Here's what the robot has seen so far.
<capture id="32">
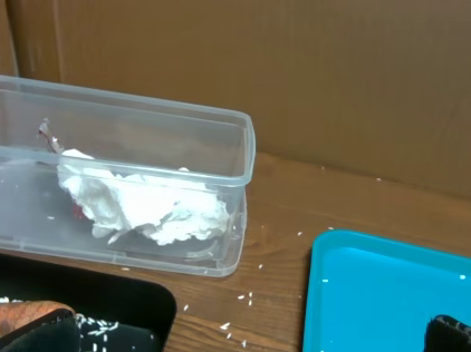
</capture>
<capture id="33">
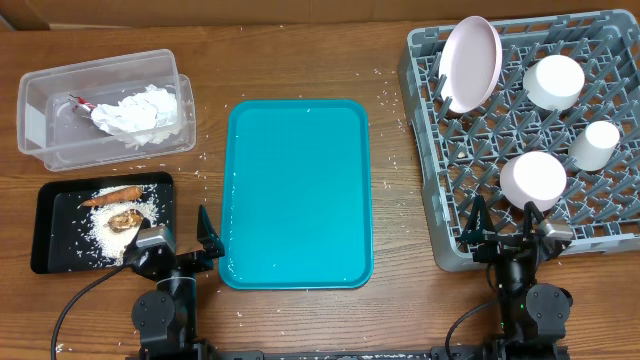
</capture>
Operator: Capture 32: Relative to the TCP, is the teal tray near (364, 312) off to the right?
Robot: yes
